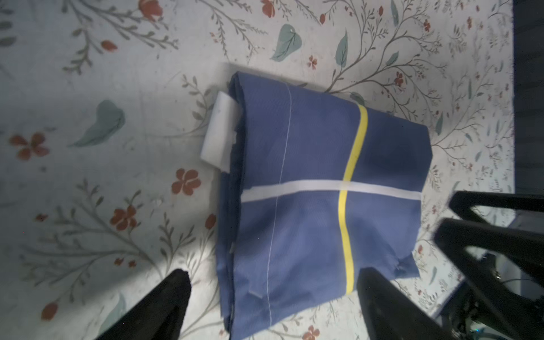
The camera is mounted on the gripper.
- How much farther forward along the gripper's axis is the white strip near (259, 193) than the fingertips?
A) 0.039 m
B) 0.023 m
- A)
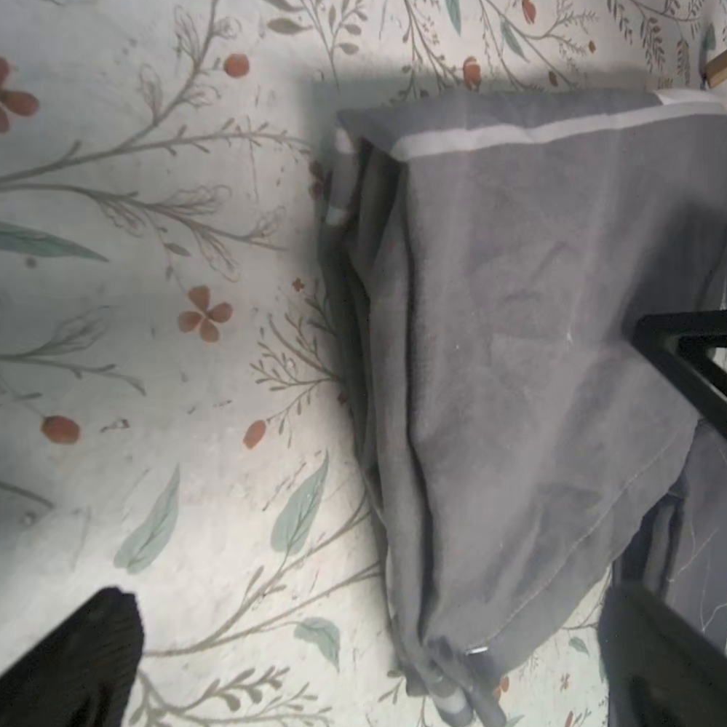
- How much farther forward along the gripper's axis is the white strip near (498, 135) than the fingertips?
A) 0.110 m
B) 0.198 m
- A)
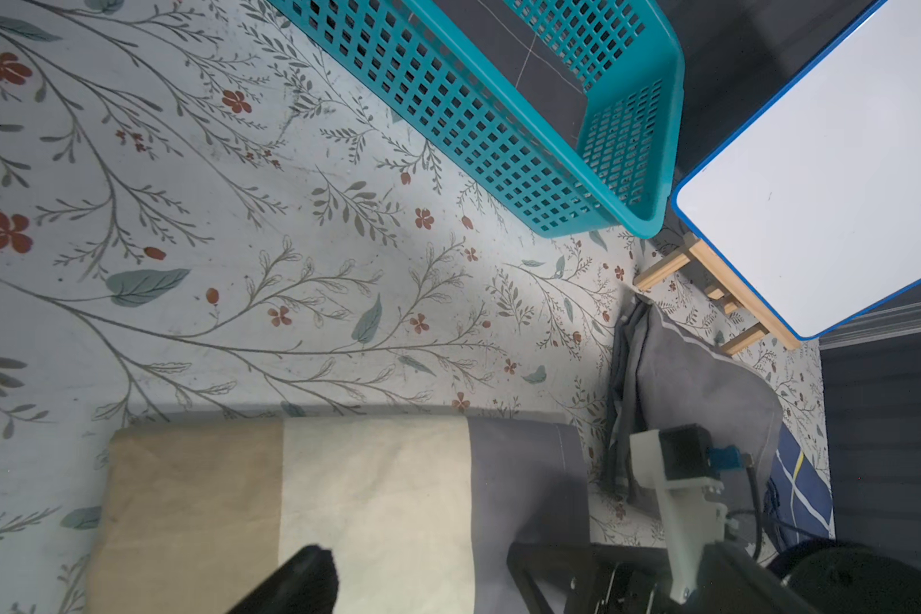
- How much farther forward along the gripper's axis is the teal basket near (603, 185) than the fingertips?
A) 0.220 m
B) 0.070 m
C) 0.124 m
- A)
